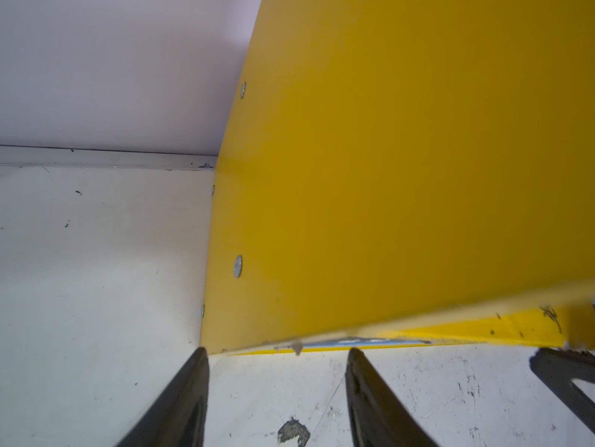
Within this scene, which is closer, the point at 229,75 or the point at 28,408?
the point at 28,408

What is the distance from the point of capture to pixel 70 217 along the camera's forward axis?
22.0 cm

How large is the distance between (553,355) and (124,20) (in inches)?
13.76

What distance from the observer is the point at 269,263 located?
0.292 feet

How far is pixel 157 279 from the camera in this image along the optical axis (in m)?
0.233

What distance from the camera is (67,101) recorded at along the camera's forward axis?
8.58 inches

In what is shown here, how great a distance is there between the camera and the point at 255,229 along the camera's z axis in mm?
112

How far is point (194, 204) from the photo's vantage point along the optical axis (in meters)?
0.280

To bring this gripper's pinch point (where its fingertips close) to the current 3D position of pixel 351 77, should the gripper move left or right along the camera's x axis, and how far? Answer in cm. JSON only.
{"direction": "right", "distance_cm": 2.0}

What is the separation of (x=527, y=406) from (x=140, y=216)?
22.17 inches

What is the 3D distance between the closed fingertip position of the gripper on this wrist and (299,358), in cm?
18.8

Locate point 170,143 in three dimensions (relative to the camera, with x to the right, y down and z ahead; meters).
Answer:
(-0.158, -0.093, 0.300)

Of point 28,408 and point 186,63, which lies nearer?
point 28,408

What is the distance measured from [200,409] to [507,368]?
48.8 centimetres

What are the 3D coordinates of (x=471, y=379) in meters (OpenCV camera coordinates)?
(0.233, 0.196, 0.358)

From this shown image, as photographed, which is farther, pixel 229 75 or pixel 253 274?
pixel 229 75

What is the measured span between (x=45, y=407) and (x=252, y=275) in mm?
200

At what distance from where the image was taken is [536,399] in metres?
0.395

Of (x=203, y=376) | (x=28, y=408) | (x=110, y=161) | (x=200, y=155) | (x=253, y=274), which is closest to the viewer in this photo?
(x=203, y=376)

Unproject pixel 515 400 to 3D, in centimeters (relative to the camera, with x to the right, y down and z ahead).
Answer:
(30.3, 23.2, 37.6)

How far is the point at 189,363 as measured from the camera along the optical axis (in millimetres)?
82

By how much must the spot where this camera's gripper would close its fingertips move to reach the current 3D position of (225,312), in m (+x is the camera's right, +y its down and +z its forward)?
(-0.035, -0.002, 0.049)

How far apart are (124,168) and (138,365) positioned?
0.184m

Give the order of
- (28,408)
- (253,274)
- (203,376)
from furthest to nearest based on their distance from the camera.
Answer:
(28,408) > (253,274) > (203,376)

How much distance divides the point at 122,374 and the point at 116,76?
0.239m

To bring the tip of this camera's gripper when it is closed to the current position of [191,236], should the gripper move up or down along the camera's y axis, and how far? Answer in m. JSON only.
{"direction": "up", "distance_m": 0.037}

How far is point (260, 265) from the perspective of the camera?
0.323 ft
